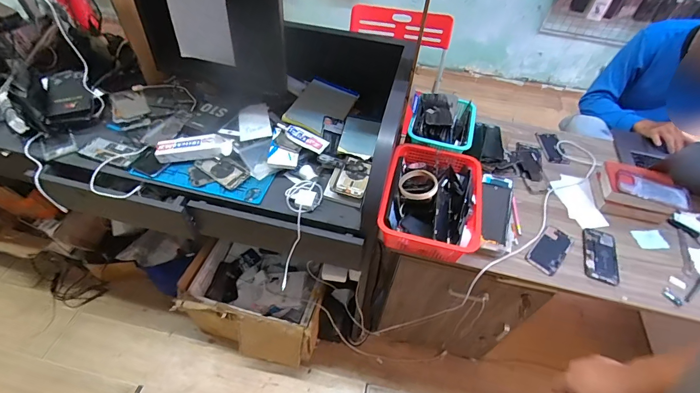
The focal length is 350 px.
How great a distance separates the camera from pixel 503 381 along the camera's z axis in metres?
1.309

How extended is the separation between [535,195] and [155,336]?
1.421m

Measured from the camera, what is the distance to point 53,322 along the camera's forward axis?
1370mm

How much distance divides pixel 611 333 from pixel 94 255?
2.110 meters

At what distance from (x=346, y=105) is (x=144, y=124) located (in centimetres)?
57.0

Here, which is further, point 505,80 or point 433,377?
point 505,80

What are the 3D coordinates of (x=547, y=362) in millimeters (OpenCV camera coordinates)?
(788, 663, 1406)

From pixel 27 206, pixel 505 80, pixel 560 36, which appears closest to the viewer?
pixel 27 206

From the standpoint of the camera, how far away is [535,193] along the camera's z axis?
95.3cm

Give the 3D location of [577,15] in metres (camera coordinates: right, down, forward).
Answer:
(1.376, -1.098, 2.134)

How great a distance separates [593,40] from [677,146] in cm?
147.8

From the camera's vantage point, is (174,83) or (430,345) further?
(430,345)

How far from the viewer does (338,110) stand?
107.8 cm

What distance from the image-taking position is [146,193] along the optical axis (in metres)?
0.924

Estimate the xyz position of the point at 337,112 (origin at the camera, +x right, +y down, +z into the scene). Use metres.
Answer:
(-0.037, -0.259, 1.084)

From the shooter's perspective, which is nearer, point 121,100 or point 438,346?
point 121,100

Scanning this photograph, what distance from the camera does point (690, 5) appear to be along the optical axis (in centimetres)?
192.1

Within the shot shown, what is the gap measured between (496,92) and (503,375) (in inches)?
75.52

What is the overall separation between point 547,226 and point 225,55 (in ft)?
3.031

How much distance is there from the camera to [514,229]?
2.784 feet

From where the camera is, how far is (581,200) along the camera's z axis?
0.932 m

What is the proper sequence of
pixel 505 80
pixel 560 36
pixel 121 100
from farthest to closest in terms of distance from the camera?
pixel 505 80 → pixel 560 36 → pixel 121 100

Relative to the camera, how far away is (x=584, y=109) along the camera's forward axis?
127.3cm
